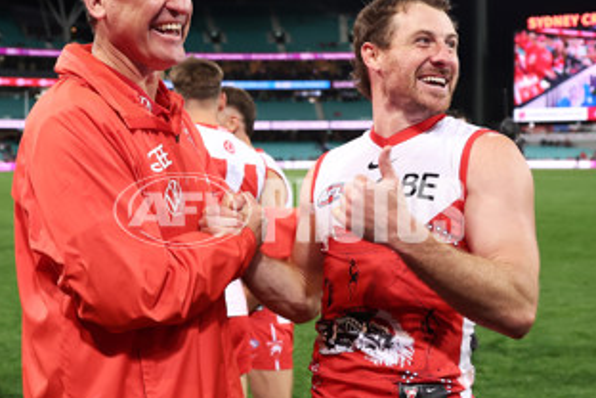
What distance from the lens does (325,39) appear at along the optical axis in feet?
241

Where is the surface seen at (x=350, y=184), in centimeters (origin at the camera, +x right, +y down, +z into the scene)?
(11, -3, 167)

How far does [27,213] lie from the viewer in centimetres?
178

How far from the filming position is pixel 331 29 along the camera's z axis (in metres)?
74.6

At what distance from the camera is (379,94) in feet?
7.94

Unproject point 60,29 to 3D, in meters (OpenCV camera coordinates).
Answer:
(-21.98, -15.62, 72.89)

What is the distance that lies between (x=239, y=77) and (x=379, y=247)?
72.6 metres

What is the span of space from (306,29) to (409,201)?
243 ft

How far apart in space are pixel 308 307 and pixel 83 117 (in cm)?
82

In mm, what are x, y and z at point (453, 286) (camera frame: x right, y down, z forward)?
(355, 198, 1798)

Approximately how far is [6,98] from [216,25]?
65.2 ft

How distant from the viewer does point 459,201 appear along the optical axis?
6.97ft

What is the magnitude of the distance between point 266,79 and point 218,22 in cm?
695

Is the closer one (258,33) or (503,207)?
(503,207)

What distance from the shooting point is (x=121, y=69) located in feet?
6.55

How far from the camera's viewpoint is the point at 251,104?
181 inches

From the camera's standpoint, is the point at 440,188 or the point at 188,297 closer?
the point at 188,297

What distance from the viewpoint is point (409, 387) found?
209 centimetres

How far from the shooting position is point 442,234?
6.95 feet

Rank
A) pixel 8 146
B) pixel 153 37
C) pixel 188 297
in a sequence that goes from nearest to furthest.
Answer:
pixel 188 297
pixel 153 37
pixel 8 146

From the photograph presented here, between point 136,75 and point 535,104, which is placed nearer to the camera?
point 136,75

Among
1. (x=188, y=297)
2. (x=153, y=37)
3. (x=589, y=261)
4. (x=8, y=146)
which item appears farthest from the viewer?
(x=8, y=146)

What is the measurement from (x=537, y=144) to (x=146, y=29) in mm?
65873
